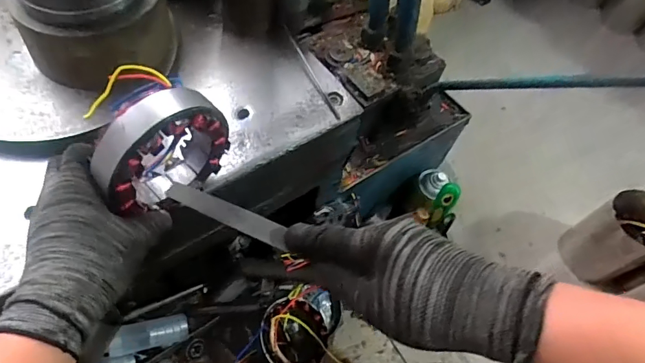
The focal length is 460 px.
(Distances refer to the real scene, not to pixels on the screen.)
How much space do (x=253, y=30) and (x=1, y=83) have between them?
0.914 ft

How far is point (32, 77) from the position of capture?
0.446 m

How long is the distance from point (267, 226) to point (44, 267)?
0.554 feet

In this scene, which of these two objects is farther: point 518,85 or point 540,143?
point 540,143

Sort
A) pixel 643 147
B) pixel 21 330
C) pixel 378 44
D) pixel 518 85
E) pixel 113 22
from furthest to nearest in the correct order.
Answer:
pixel 643 147, pixel 378 44, pixel 518 85, pixel 113 22, pixel 21 330

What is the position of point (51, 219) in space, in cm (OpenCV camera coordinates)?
(-19.3, 2.7, 30.8)

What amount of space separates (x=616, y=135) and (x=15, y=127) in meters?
1.217

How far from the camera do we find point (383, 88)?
65.9 cm

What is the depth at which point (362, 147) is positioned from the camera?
712 millimetres

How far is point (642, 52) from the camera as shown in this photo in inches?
54.97

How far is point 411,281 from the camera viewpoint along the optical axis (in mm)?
298

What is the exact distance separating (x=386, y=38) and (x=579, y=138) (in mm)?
709

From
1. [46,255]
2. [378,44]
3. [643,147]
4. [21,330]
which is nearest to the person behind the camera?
[21,330]

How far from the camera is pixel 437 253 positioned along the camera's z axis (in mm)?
309

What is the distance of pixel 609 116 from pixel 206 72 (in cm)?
103.1

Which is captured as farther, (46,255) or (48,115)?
(48,115)

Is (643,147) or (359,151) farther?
(643,147)

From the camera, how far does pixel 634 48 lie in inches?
55.47

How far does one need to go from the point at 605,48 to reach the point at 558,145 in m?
0.491

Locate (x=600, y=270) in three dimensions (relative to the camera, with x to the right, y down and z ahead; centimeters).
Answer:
(49.2, 16.2, 88.5)

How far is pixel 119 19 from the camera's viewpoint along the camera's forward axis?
0.413m

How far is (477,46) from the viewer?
1.419m

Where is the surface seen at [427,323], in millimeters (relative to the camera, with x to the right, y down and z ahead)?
(63, 88, 292)
